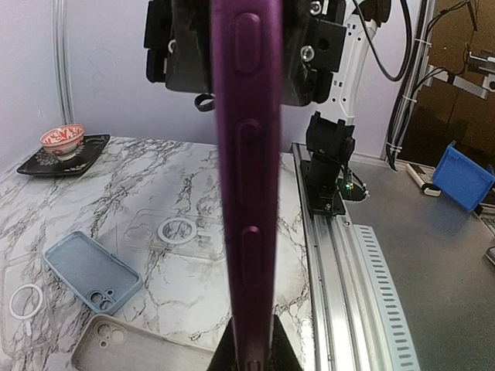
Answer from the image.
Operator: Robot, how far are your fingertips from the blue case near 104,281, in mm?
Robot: approx. 267 mm
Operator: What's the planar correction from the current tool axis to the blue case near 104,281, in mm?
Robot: left 185 mm; down 130 mm
